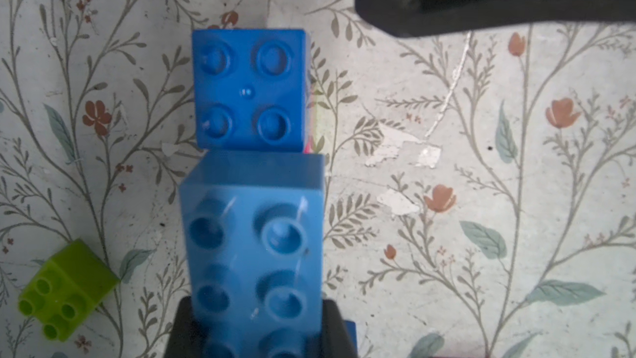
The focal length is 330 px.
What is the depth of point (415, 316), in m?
0.158
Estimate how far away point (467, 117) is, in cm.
13.9
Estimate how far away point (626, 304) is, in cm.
14.3
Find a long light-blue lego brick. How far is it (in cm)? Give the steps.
Pixel: (249, 195)
Edge pixels: (191, 285), (320, 287)
Size in the image = sqrt((320 - 191)^2 + (287 - 285)^2) = 129 px
Real size: about 2.9 cm
Distance = focal length * real size / size in the image = 330 * 2.9 / 129 = 7.4 cm
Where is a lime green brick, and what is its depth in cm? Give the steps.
Pixel: (73, 282)
Edge pixels: (41, 269), (90, 312)
Size in the image = sqrt((90 - 41)^2 + (312 - 269)^2) = 65 px
Real size: about 3.1 cm
Distance = focal length * real size / size in the image = 330 * 3.1 / 65 = 15.7 cm
